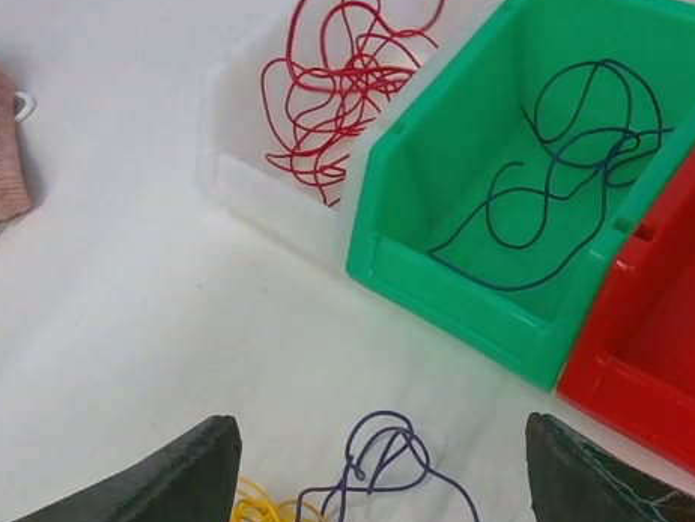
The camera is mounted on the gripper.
(1) Is 0.2 m more than the distance from the fingertips to the green plastic bin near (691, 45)? Write 1 for yes and 0 for no.
Solution: 0
